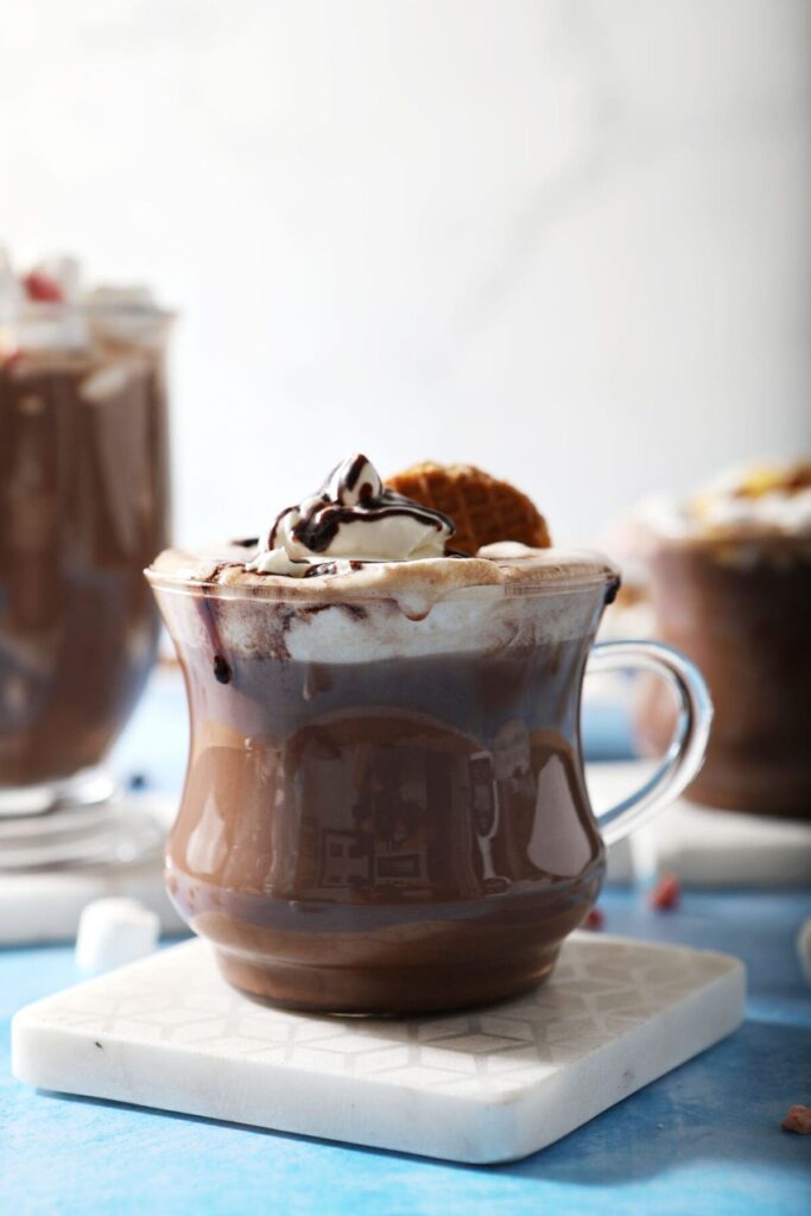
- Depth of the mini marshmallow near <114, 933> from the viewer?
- 52.5 cm.
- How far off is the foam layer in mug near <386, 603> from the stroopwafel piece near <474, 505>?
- 5.0 cm.
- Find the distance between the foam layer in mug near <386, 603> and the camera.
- 42.7 cm.
